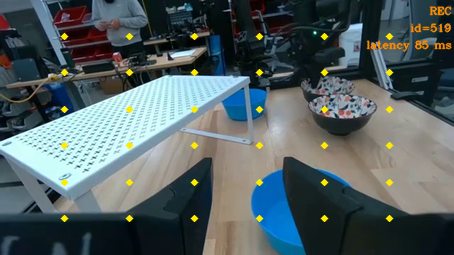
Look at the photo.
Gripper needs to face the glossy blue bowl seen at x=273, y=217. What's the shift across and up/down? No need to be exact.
right 5 centimeters, then down 15 centimeters
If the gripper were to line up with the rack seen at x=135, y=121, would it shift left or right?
left
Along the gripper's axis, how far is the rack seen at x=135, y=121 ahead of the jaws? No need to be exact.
19 centimeters
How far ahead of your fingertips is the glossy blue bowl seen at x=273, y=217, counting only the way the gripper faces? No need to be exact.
14 centimeters
